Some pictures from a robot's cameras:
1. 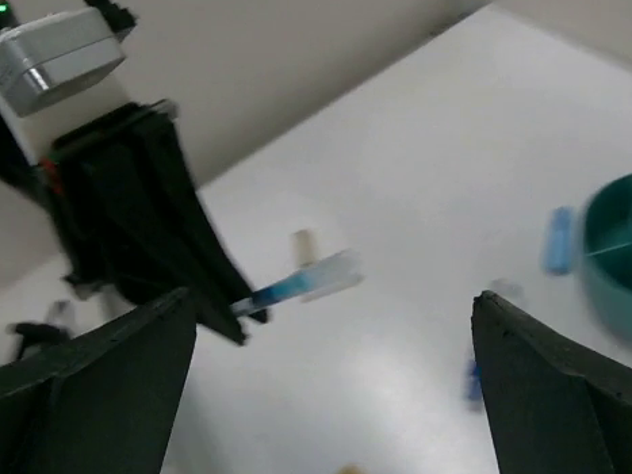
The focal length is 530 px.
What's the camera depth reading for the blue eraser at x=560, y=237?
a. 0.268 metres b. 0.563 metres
b.
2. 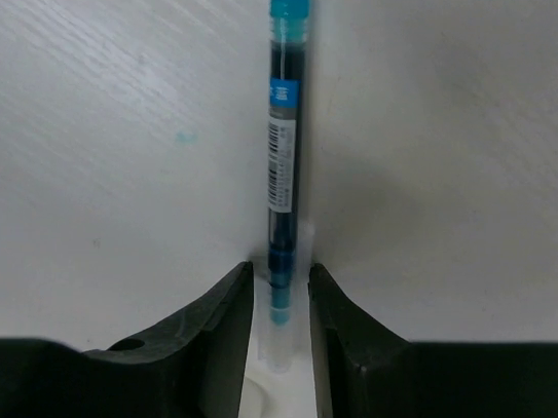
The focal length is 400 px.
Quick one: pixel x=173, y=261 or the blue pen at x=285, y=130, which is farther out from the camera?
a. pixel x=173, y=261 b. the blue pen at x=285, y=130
a.
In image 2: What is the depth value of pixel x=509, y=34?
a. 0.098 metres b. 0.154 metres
a.
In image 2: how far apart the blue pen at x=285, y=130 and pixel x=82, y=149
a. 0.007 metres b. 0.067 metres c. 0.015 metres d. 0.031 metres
b.
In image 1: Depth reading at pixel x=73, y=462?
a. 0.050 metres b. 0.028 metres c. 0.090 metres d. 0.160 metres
c.
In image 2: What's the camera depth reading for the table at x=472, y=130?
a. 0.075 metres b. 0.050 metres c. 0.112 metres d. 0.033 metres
c.
